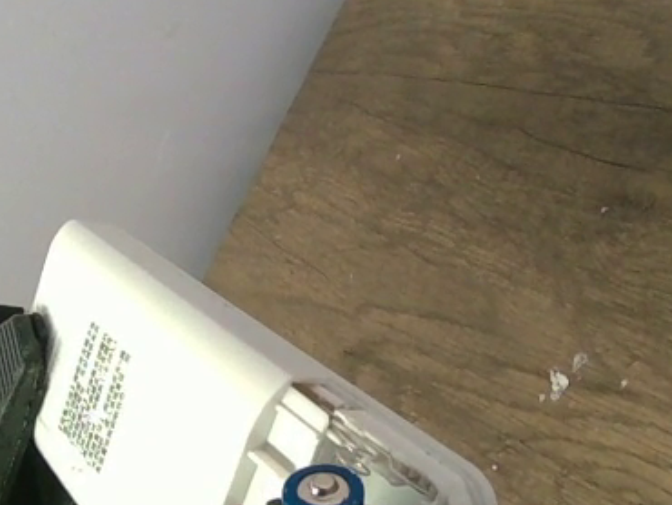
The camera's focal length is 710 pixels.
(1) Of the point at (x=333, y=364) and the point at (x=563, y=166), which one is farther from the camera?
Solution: The point at (x=333, y=364)
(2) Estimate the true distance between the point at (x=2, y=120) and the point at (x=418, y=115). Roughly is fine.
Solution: 31 cm
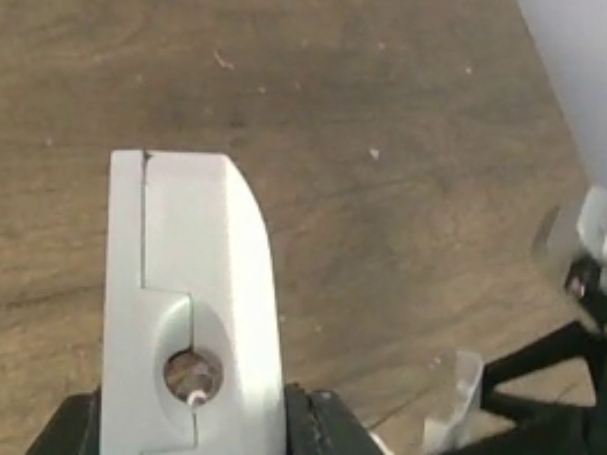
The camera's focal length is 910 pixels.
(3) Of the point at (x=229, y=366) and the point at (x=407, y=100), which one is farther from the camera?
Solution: The point at (x=407, y=100)
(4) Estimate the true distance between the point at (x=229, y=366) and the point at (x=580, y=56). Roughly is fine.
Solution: 79 cm
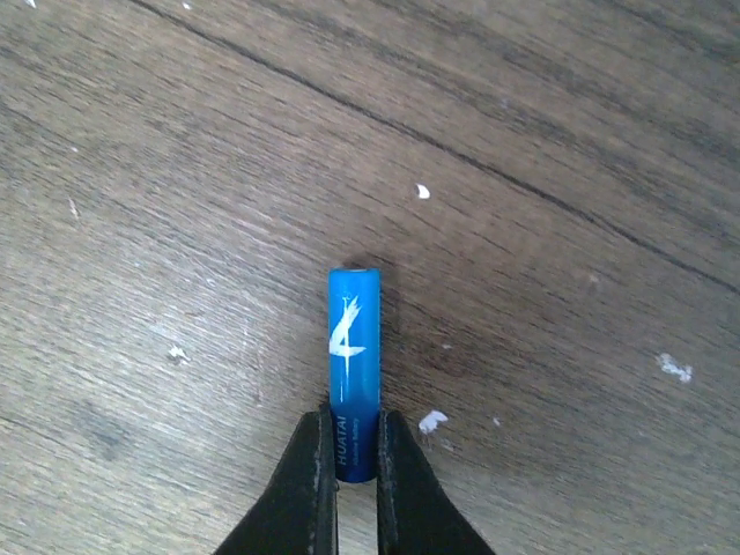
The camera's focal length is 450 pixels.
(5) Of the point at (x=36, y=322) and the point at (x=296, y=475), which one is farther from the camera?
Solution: The point at (x=36, y=322)
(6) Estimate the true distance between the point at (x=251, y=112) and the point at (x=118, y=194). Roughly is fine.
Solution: 3 cm
